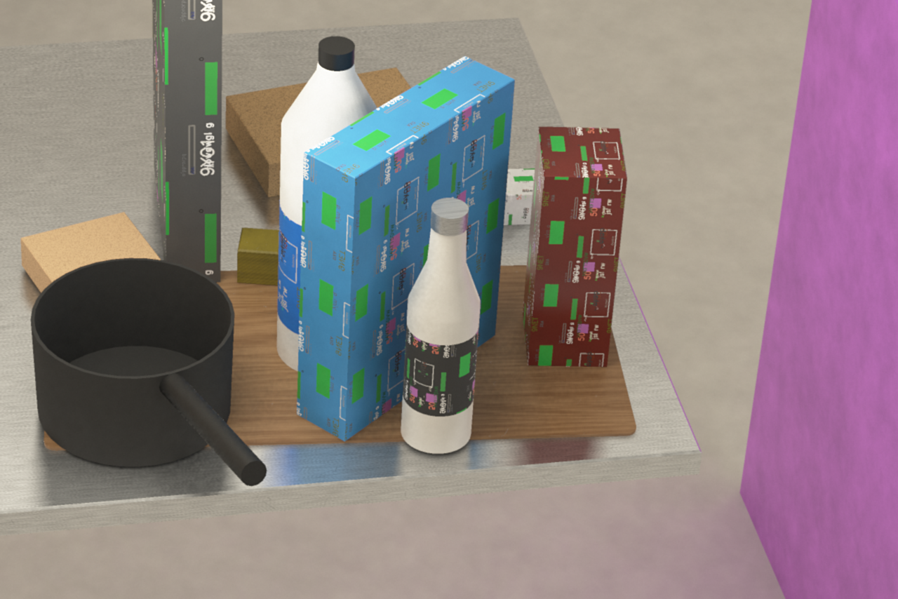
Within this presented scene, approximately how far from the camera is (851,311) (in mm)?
3036

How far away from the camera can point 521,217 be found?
269.6cm

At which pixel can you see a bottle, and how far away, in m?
(441, 339), 2.343 m

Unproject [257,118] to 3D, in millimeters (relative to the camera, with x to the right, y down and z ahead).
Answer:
(-185, -174, 2755)

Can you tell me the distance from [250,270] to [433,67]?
42.9 centimetres

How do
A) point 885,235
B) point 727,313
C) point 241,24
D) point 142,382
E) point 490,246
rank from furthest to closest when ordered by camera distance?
point 241,24 → point 727,313 → point 885,235 → point 490,246 → point 142,382

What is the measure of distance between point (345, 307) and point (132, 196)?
43.6 centimetres

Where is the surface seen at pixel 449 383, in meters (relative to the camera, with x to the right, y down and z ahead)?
(0.000, 0.070, 2.371)

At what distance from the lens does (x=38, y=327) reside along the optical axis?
2409 mm

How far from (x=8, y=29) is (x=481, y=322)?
1942 millimetres

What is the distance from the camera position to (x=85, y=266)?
2.443 metres

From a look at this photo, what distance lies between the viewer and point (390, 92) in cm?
280.7

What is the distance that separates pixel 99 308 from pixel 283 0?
1.983m

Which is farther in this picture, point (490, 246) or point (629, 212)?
point (629, 212)

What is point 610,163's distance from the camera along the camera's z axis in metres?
2.422

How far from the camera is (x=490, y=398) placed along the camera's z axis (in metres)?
2.480

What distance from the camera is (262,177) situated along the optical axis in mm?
2723

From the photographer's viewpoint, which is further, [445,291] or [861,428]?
[861,428]

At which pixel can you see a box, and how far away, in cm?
[389, 232], 233.7 cm
